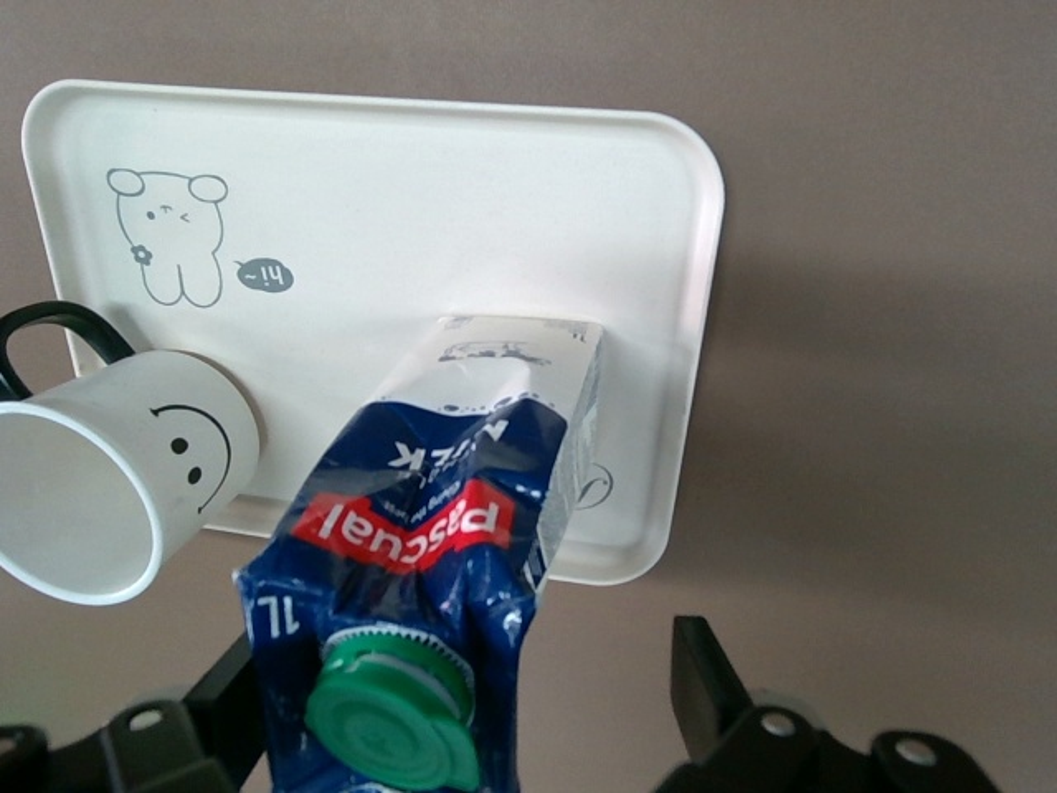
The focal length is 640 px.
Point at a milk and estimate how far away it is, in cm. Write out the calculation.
Pixel: (455, 546)
Edge pixels: (278, 524), (544, 581)
Span in the image = sqrt((544 - 278)**2 + (581 - 524)**2) = 272 px
Physical span ~ 5.8 cm
Depth = focal length * physical span / span in the image = 640 * 5.8 / 272 = 13.6 cm
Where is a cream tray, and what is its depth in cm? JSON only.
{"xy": [413, 199], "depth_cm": 27.6}
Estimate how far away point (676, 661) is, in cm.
14.3
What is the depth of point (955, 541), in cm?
29.8
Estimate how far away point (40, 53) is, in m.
0.277
